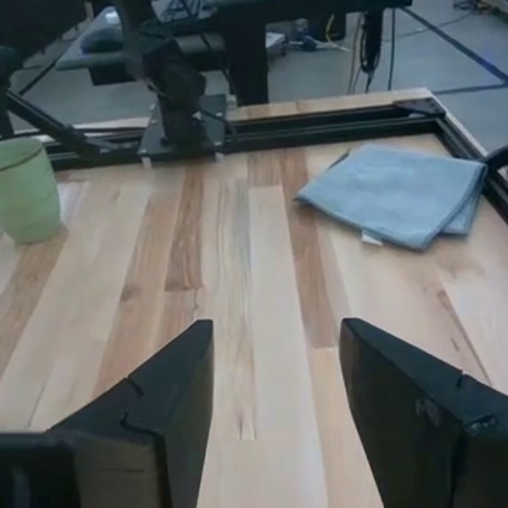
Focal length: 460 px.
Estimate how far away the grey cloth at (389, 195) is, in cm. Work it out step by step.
Physical size ≈ 18.2 cm
Endpoints: (309, 182), (475, 210)
Size in pixels = √((475 - 309)² + (210 - 182)²) = 168 px
Depth = focal length × physical size / size in pixels = 460 × 18.2 / 168 = 49.8 cm
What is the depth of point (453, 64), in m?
3.146
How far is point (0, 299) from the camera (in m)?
0.476
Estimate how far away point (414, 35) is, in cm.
372.2
